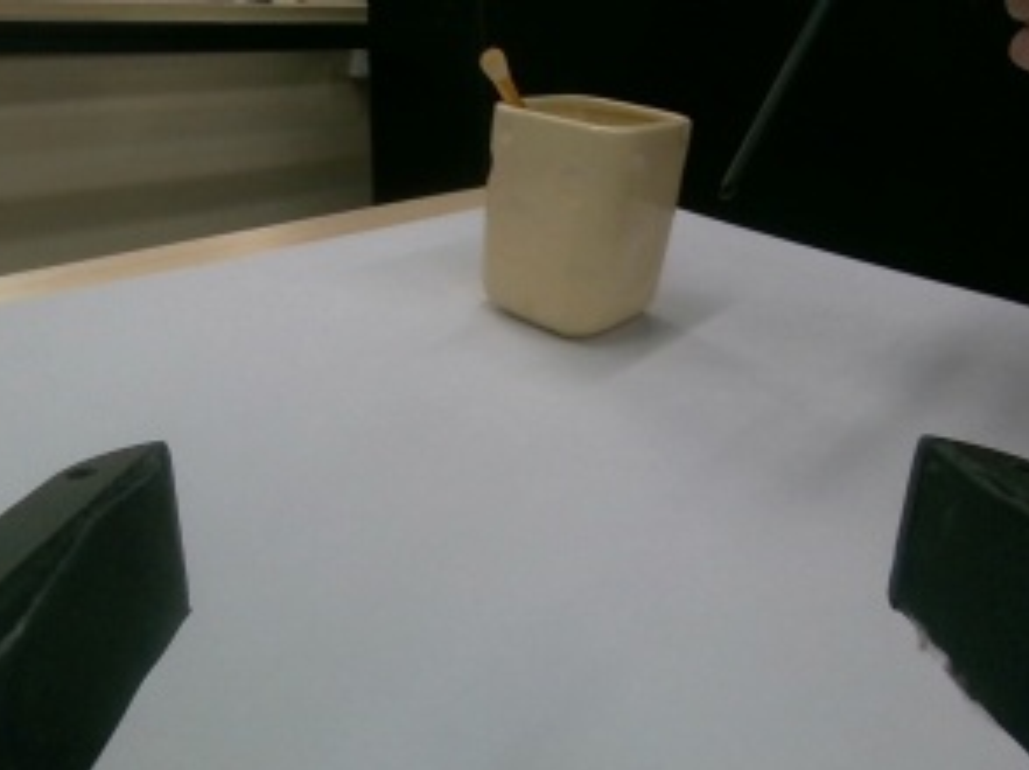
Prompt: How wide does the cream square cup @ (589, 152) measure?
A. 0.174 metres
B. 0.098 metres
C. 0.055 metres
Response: B.

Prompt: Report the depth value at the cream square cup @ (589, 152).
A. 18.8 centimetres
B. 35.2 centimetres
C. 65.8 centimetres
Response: B.

